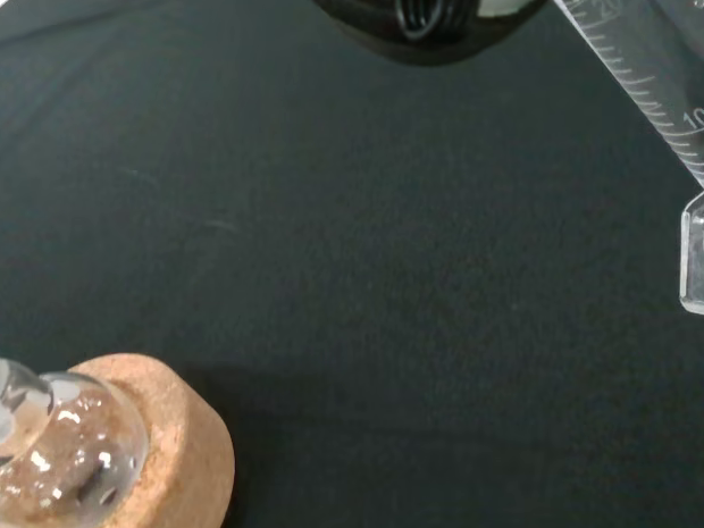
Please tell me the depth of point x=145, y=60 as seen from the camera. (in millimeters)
around 477 millimeters
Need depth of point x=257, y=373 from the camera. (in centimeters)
around 24.7 centimeters
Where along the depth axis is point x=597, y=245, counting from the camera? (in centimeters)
around 23.0 centimeters
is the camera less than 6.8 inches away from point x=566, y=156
nope
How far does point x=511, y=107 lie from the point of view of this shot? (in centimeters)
around 29.7 centimeters
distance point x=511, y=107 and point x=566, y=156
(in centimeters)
around 4.4 centimeters
